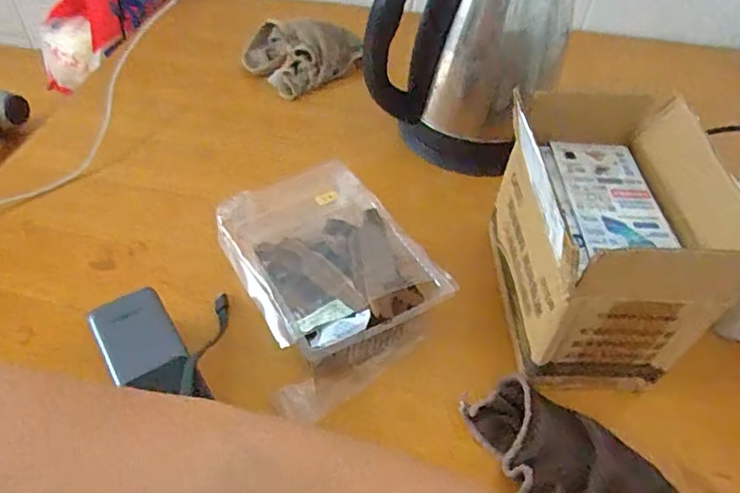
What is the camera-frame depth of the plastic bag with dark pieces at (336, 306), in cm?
48.0
